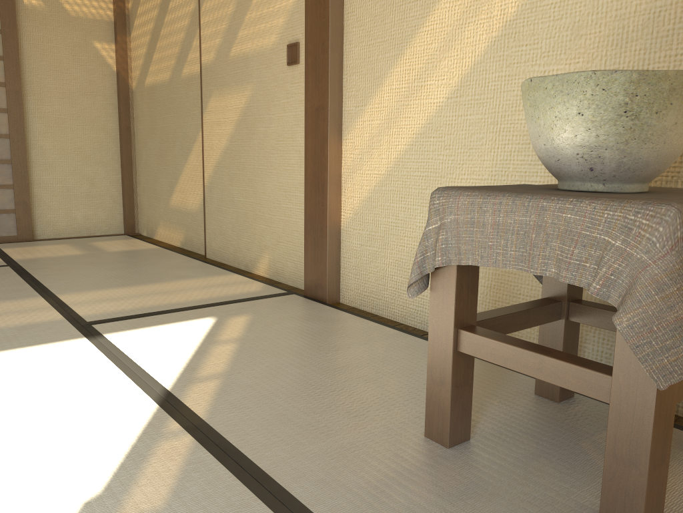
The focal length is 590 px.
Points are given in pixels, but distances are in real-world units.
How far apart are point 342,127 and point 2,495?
1.91 m

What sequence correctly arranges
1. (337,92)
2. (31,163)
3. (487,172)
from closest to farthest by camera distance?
(487,172)
(337,92)
(31,163)

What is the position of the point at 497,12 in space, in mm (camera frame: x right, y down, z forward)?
(505, -787, 1910)

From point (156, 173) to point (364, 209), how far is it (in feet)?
8.37

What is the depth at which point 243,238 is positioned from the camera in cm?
345

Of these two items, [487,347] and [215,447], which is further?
[215,447]

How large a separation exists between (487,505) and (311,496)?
0.34m

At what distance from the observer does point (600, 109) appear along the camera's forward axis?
1093 mm

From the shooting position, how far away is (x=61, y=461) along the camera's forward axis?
1.27 m

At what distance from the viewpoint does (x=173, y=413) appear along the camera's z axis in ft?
4.98

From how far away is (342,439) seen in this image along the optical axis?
4.56 ft

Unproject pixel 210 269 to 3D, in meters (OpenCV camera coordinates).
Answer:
(-0.76, 0.08, 3.43)

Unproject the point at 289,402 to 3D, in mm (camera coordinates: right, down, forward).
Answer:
(-140, 394, 1597)

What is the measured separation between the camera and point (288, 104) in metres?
2.94

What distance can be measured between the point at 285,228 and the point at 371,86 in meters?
0.94

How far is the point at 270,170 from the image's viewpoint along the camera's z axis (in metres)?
3.14

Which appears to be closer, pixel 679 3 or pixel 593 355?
pixel 679 3

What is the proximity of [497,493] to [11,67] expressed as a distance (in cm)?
443

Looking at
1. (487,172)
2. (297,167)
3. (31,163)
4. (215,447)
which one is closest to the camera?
(215,447)

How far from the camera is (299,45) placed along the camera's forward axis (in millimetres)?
2817

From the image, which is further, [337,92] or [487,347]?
[337,92]

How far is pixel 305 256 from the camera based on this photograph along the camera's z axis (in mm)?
2800

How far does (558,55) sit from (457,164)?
1.63 feet
